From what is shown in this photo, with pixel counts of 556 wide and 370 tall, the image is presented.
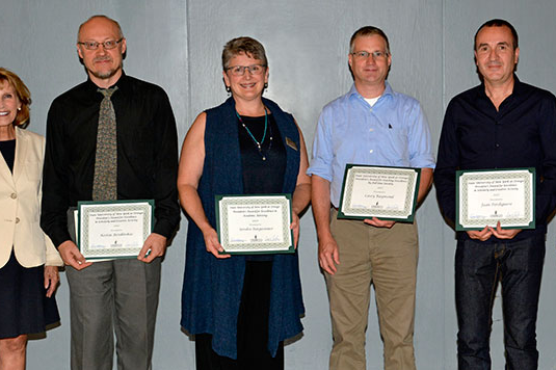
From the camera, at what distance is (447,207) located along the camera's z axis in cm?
344

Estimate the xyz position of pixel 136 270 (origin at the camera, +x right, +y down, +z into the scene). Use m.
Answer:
(-0.65, 0.40, 3.51)

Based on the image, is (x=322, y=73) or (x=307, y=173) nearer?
(x=307, y=173)

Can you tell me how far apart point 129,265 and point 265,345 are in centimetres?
73

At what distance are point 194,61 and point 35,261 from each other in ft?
4.99

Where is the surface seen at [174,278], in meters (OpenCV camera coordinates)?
(-0.61, 0.55, 4.45)

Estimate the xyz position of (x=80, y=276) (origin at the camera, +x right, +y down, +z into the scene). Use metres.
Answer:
(-0.91, 0.42, 3.49)

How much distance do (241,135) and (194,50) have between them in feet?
3.71

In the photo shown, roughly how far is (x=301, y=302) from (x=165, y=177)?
2.88 ft

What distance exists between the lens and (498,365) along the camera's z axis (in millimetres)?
4436

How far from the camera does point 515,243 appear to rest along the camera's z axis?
11.0ft

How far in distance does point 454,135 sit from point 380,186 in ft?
1.39

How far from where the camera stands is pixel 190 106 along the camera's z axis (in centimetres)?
440

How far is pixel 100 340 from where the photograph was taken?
139 inches

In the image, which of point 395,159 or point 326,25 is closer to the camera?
point 395,159

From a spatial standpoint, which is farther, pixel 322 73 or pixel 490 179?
pixel 322 73

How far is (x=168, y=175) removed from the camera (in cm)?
357

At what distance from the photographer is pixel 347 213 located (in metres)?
3.44

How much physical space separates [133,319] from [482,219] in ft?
5.48

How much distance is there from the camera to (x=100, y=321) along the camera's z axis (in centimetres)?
351

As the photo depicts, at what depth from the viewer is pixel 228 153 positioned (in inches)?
133
